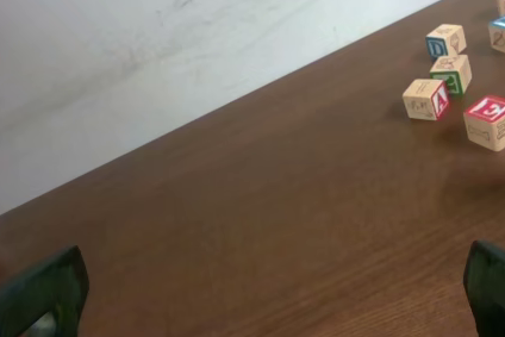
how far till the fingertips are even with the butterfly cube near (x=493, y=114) 21.0 centimeters
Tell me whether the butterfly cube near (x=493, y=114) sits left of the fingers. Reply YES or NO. NO
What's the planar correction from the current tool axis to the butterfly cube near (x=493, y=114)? 17.2 centimeters to the right, 5.4 centimeters down
